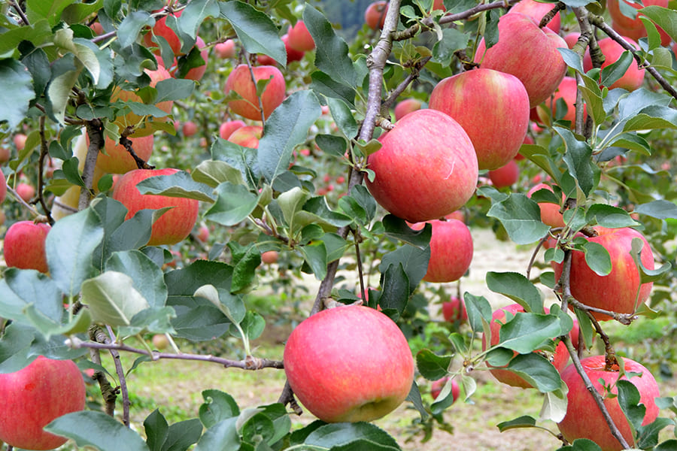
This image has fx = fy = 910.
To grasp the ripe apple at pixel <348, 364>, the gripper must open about 8.9 cm.
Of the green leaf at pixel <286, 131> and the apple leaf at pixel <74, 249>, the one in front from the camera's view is the apple leaf.
